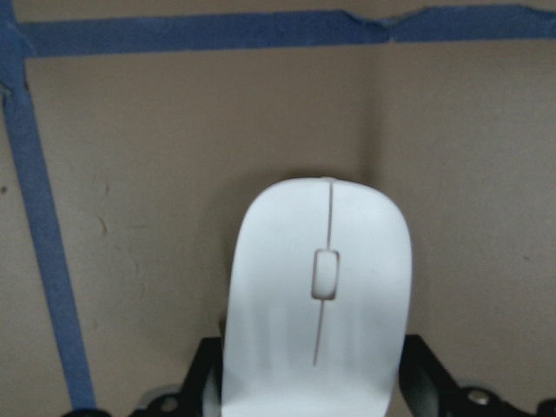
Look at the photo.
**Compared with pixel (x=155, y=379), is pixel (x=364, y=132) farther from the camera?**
No.

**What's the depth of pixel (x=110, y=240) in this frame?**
13.9 cm.

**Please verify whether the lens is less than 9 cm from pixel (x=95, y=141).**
No.

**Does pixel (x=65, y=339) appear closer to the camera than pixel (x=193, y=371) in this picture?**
No.

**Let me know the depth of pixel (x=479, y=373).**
16.0 cm.

